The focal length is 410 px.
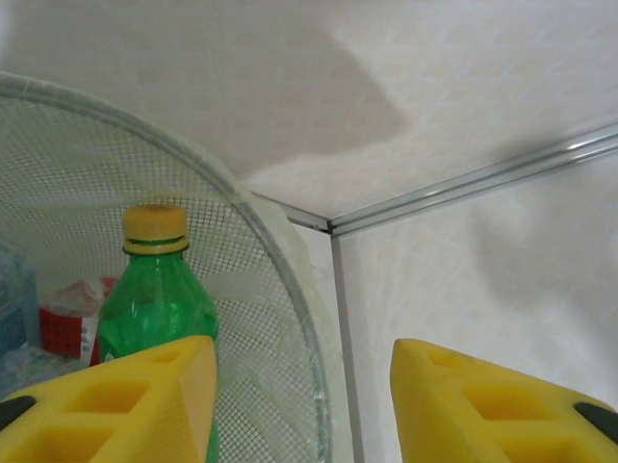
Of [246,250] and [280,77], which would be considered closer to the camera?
[246,250]

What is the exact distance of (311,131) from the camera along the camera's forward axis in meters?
0.511

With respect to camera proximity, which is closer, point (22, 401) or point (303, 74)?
point (22, 401)

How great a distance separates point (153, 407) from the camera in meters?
0.062

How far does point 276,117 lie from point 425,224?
0.389 m

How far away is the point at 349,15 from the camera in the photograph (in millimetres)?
336

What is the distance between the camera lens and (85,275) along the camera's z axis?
0.245 metres

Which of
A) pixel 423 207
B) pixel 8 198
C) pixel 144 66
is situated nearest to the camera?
pixel 8 198

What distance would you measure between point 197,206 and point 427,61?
301mm

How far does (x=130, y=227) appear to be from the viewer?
0.640 ft

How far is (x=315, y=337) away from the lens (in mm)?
227

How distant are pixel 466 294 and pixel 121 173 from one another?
615mm

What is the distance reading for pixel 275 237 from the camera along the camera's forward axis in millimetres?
218

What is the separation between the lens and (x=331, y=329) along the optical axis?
0.772 feet

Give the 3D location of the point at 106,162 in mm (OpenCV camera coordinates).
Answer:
(-92, -31, 181)

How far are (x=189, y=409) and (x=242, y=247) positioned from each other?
0.482ft

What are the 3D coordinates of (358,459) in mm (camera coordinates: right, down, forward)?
(87, 403, 717)

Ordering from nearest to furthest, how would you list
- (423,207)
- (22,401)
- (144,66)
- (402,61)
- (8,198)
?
(22,401) → (8,198) → (144,66) → (402,61) → (423,207)

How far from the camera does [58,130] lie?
0.158 meters

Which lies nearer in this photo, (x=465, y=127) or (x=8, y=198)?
(x=8, y=198)

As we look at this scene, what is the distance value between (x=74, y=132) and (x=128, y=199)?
5.0cm

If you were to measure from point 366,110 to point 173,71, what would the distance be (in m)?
0.217

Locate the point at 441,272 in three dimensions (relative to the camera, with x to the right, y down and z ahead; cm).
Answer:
(23.0, 7.0, 71.1)
